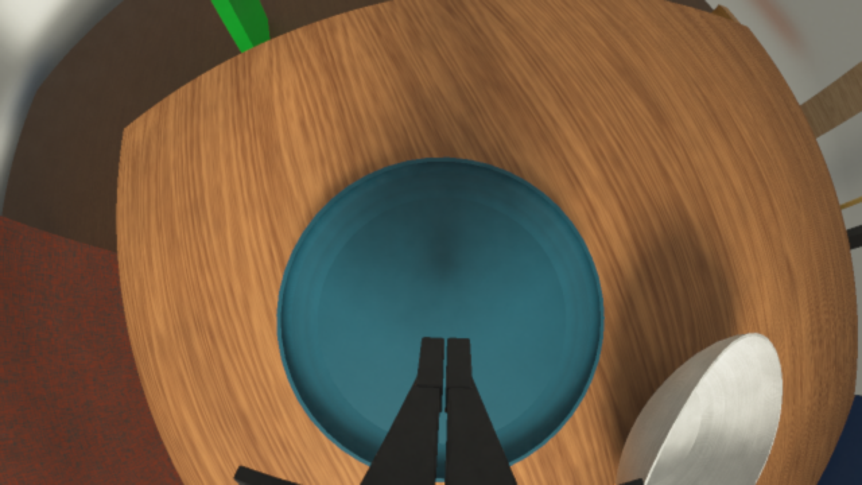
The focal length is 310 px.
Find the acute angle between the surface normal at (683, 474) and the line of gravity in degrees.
about 42 degrees
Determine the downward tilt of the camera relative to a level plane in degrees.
about 78 degrees
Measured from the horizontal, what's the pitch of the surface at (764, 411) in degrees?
about 74 degrees
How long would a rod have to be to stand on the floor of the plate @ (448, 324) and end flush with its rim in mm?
about 11 mm
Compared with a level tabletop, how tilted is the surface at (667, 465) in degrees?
about 0 degrees
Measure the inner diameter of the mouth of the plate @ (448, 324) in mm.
about 174 mm
